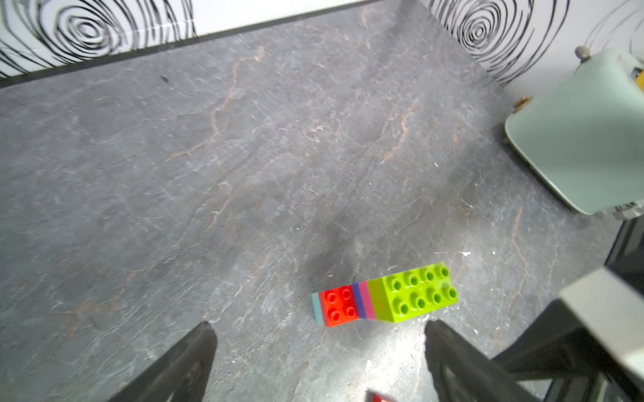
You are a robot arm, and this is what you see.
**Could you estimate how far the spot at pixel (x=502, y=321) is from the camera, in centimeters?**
About 32.7 centimeters

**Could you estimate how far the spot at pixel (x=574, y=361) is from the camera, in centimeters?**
About 16.0 centimeters

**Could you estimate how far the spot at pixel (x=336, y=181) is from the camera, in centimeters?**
About 34.6 centimeters

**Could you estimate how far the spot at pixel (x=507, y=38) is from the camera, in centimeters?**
About 54.9 centimeters

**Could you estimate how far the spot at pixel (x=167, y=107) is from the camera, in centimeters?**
About 32.2 centimeters

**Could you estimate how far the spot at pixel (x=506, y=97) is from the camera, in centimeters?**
About 54.1 centimeters

